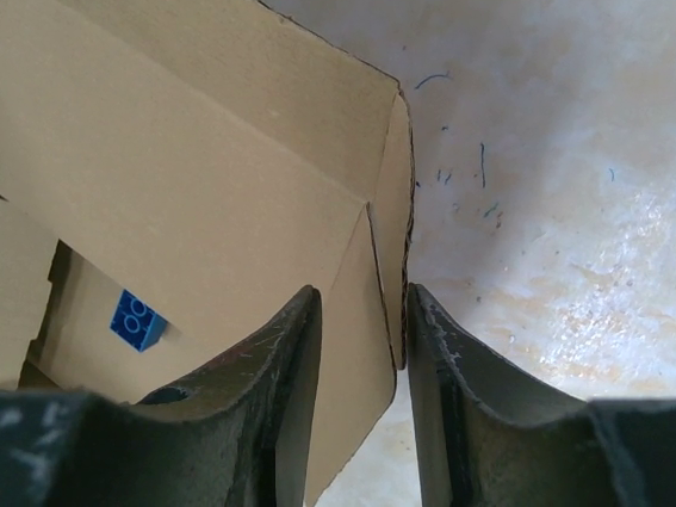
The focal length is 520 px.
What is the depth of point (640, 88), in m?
0.25
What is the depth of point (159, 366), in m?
0.40
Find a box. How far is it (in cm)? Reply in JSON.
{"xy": [188, 142], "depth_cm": 19.6}
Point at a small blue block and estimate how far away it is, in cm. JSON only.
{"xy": [136, 322], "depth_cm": 36.9}
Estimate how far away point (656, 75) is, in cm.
24.8
